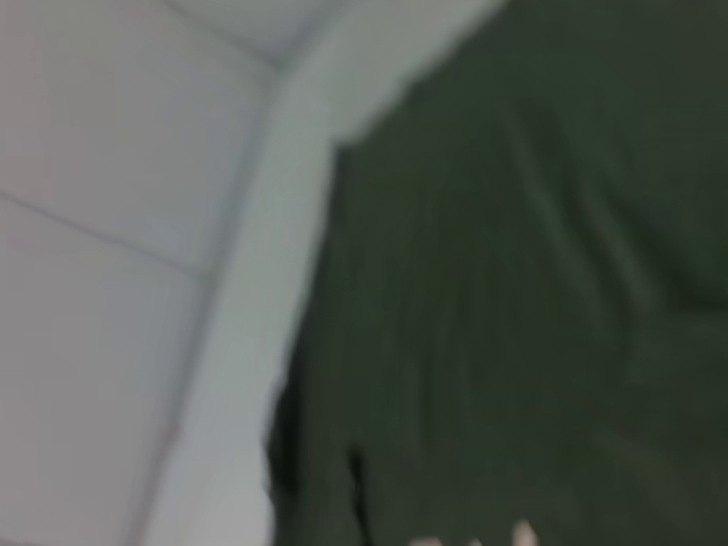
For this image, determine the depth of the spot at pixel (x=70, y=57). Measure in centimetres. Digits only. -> 120.8
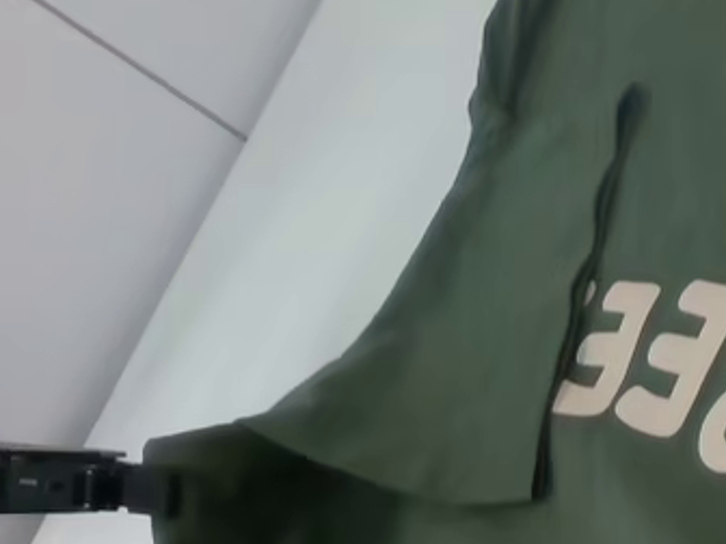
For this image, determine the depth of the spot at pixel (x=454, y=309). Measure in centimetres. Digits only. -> 56.7
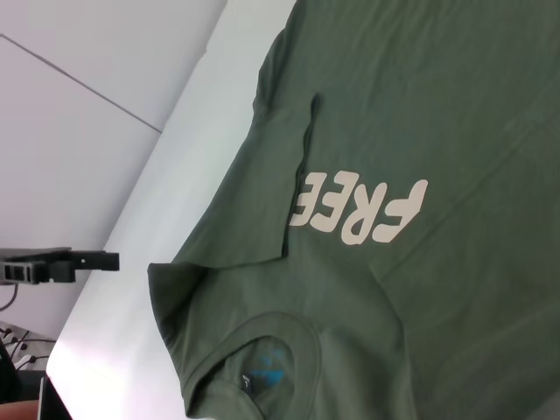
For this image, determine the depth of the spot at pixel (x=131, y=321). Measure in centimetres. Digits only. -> 66.5
